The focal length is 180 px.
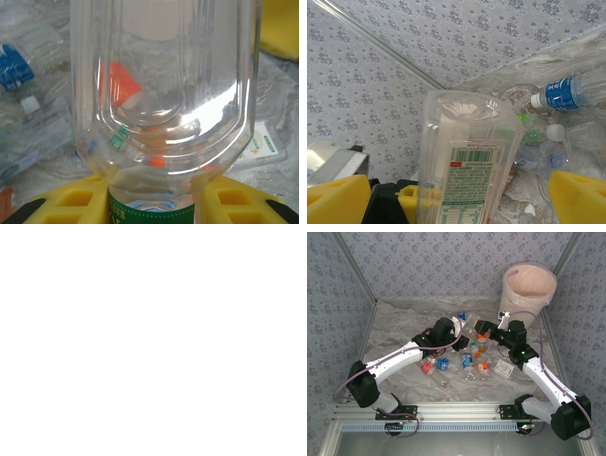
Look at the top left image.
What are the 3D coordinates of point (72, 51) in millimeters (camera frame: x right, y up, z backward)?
(-157, 121, -362)

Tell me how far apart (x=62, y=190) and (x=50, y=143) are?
250mm

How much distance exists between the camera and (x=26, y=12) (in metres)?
0.387

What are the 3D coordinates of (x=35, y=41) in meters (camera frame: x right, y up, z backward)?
(-0.188, 0.115, -0.292)

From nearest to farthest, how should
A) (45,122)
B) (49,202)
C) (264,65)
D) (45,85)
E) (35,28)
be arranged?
(49,202), (45,122), (45,85), (35,28), (264,65)

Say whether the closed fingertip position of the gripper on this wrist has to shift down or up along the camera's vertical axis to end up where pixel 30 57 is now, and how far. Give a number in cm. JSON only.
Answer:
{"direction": "up", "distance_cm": 12.2}

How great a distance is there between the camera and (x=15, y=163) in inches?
10.30

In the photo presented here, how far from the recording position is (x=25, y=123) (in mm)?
289

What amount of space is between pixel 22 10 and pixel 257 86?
56.1cm

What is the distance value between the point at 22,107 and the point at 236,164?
14.35 inches

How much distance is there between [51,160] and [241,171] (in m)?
0.325

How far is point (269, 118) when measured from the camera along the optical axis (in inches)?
16.13

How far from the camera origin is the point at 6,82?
273 millimetres

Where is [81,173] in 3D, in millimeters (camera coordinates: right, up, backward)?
(-106, -93, -276)

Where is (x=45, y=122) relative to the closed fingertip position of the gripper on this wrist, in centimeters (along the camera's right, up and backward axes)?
(-17.4, 1.8, -20.1)

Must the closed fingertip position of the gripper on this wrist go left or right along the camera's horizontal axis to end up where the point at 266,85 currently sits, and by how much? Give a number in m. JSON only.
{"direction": "right", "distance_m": 0.287}

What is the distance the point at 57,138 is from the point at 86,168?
6.9cm

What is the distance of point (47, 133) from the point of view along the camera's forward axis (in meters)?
0.291

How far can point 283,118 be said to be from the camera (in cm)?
41.9

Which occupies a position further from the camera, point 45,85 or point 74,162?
point 45,85

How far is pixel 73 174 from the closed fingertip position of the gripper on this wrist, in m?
0.224

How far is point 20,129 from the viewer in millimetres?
284

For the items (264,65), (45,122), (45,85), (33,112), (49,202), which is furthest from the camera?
(264,65)

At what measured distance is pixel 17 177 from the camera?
0.256m

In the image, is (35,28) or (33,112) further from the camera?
(35,28)

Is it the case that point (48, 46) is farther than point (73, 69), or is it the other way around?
point (73, 69)

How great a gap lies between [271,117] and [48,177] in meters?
0.456
